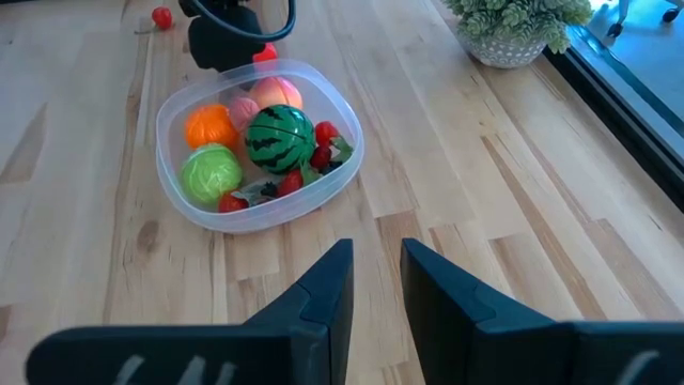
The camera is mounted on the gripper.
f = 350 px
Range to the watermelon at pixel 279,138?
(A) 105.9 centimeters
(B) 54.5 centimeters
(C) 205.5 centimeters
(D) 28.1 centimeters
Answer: D
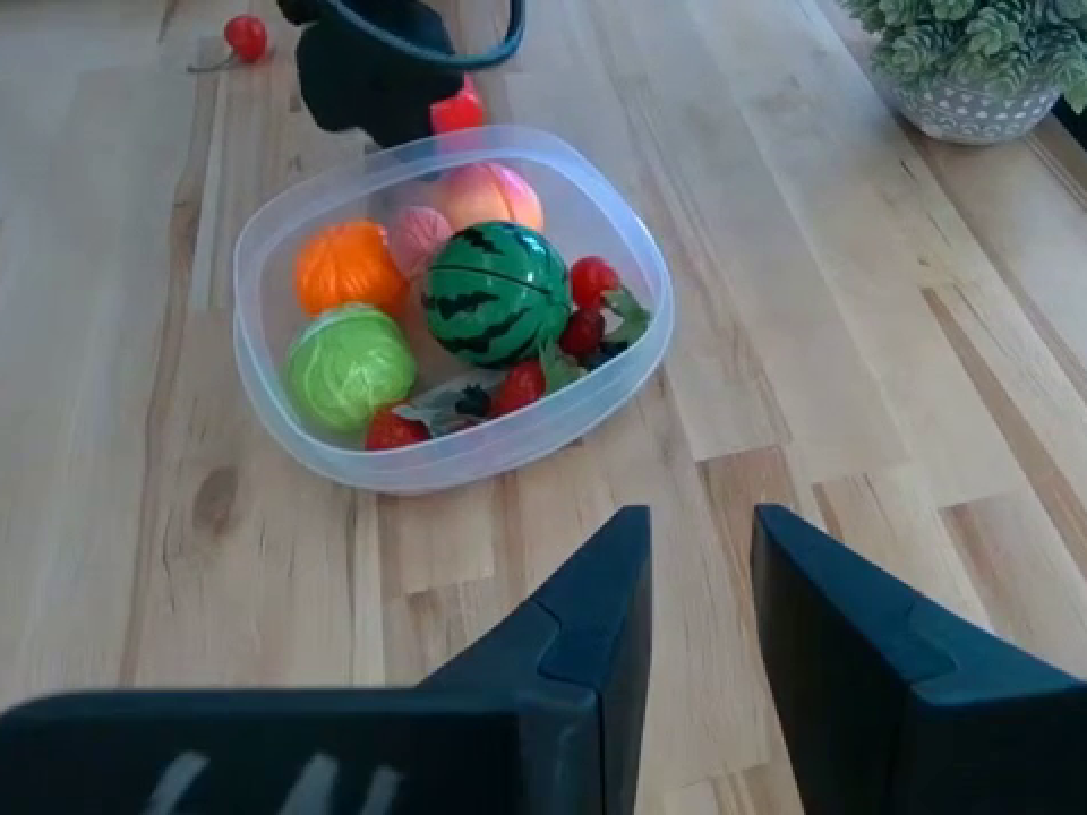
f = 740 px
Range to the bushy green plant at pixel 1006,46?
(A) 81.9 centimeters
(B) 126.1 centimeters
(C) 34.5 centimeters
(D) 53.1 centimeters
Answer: C
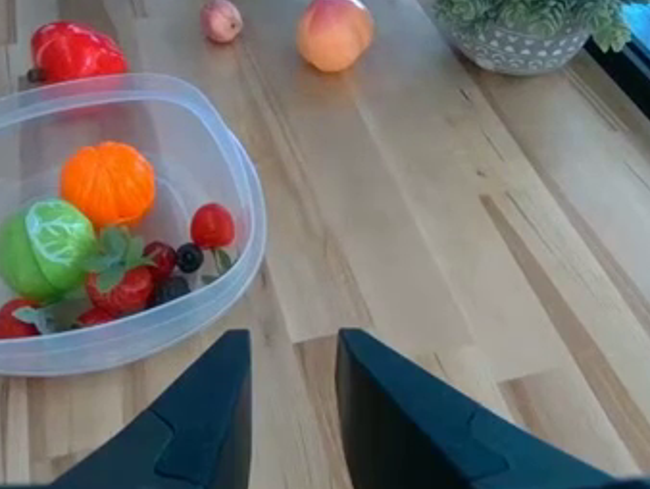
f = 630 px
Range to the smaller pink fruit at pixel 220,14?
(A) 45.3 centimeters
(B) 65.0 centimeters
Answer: A
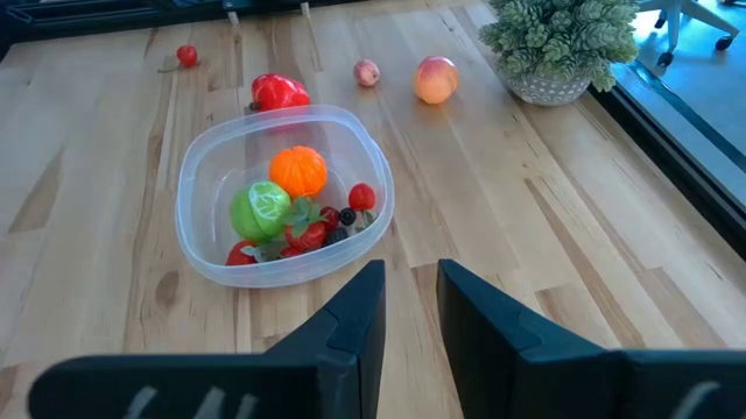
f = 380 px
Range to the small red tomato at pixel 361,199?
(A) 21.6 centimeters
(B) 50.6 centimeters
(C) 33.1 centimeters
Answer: C
